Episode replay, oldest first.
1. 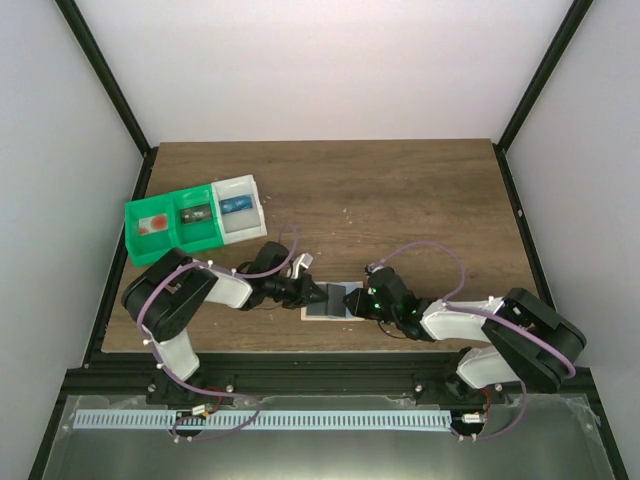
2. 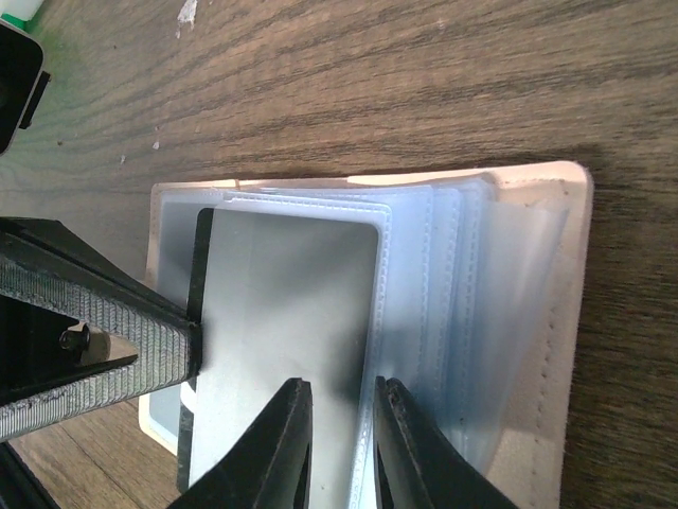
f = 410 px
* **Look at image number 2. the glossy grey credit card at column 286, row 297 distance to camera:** 111 millimeters
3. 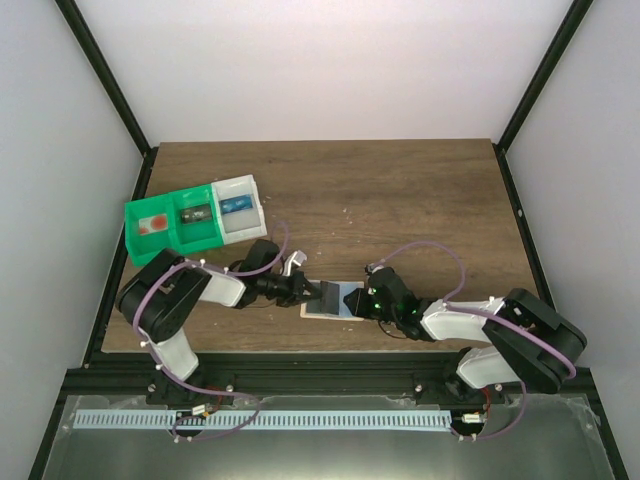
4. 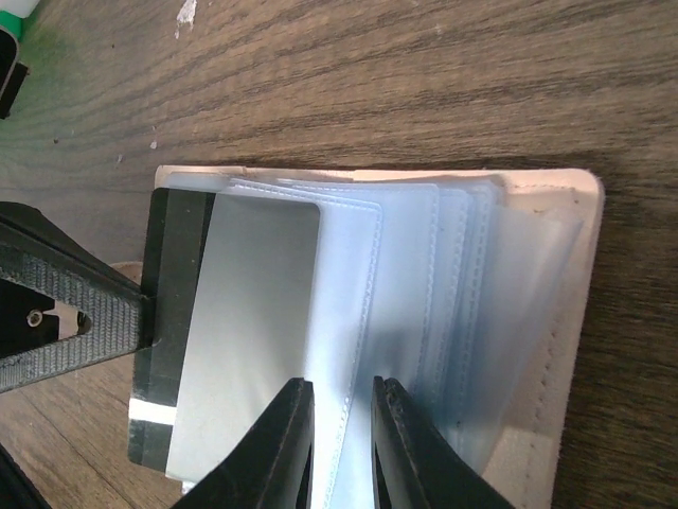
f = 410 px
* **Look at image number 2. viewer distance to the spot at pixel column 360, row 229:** 101 millimeters
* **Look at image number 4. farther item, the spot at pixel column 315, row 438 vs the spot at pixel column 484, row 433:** the spot at pixel column 315, row 438
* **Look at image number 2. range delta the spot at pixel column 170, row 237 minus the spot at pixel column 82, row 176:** -74 millimeters
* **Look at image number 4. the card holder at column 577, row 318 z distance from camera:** 76 millimeters
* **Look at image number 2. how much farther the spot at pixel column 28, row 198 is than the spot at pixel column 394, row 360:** 201 millimeters
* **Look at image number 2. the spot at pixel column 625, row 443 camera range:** 74 millimeters
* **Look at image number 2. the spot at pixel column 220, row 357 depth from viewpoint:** 119 millimeters
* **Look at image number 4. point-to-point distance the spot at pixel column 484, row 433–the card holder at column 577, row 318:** 30 millimeters
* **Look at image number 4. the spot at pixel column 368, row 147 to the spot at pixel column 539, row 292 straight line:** 58 millimeters
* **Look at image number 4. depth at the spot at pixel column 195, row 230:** 122 millimeters
